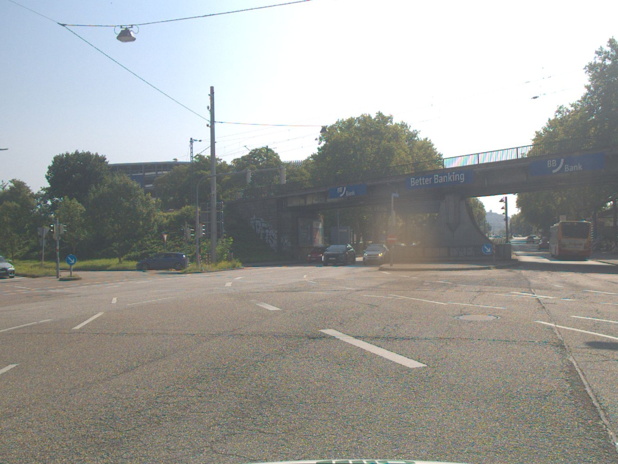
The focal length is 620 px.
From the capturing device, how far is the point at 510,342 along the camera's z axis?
327 inches

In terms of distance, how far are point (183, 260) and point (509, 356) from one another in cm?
4577

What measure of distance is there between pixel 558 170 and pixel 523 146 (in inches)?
127

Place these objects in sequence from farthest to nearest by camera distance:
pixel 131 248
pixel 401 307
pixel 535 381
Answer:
1. pixel 131 248
2. pixel 401 307
3. pixel 535 381

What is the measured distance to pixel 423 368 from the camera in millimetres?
6785

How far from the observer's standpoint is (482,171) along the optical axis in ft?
141

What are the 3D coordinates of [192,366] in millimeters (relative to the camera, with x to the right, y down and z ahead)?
(-1343, 1482, 7270)

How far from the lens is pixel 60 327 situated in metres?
11.5

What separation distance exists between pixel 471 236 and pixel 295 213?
22132 mm

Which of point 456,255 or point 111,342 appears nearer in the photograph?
point 111,342

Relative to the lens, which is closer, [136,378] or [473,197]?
[136,378]

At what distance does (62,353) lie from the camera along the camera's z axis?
340 inches

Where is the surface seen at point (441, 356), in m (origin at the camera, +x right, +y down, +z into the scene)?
(1.59, 1.42, 7.44)

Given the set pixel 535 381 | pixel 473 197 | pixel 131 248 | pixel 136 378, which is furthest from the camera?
pixel 131 248

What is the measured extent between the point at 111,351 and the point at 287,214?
54.5 metres

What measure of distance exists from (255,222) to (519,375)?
60951 millimetres

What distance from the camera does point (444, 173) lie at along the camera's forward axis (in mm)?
45762

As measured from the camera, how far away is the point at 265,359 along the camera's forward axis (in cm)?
759

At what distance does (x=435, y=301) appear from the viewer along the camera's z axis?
1385cm

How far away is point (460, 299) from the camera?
46.9 ft

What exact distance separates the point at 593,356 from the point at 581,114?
7579 cm

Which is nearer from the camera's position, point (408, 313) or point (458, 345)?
point (458, 345)

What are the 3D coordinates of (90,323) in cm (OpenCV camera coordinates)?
(-403, 161, 1170)
